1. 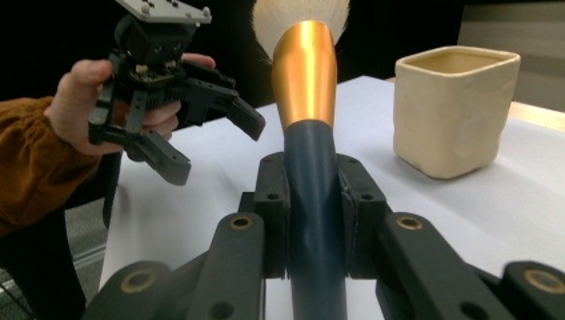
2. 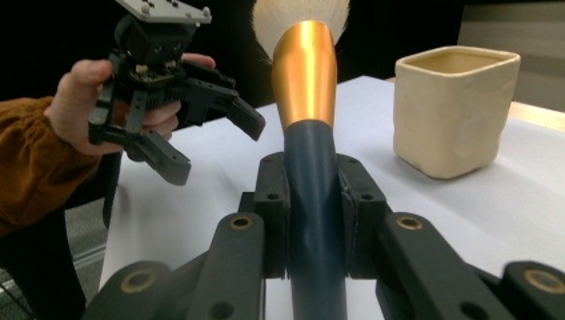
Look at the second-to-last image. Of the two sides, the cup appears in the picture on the right.
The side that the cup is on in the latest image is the right.
